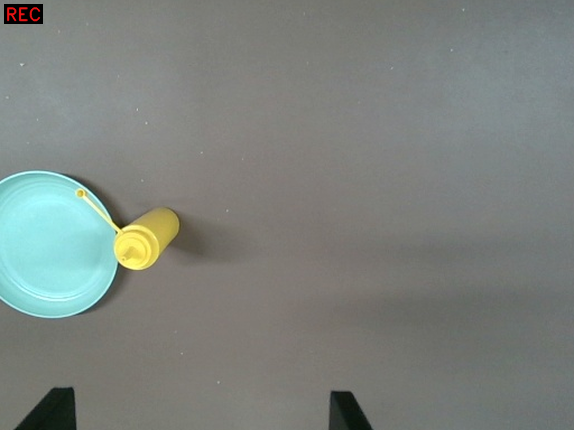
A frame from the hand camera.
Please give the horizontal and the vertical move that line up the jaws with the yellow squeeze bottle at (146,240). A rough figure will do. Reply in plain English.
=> In the plane normal to the approach direction, the tool must move to align with the yellow squeeze bottle at (146,240) by 0.07 m to the left and 0.03 m up.
